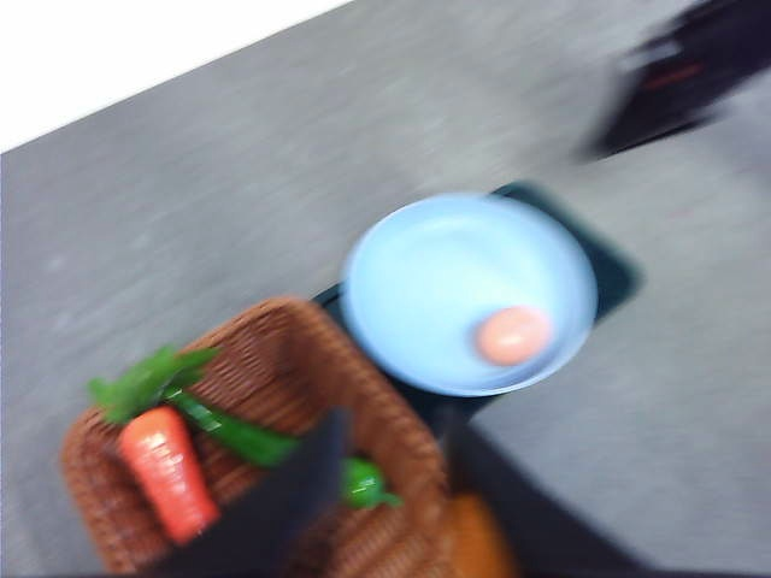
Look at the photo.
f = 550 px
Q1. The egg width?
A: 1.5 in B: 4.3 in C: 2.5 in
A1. C

